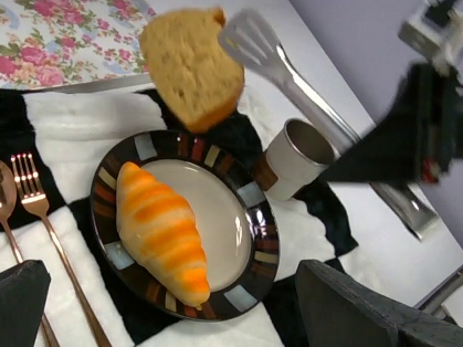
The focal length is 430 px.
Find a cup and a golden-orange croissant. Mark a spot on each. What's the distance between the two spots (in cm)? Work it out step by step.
Cup: pixel (300, 151), depth: about 54.6 cm
Golden-orange croissant: pixel (157, 231), depth: about 39.2 cm
Difference in the image plane: about 19.6 cm
Depth difference = 54.6 - 39.2 = 15.4 cm
Distance = sqrt(difference in the image plane^2 + depth difference^2) = sqrt(19.6^2 + 15.4^2) = 24.9 cm
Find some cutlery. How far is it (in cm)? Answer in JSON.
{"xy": [32, 193], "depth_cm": 40.1}
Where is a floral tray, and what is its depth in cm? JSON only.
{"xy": [34, 21], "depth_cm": 51.8}
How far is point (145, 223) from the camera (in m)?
0.392
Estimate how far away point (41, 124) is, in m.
0.434
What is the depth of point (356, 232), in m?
0.628
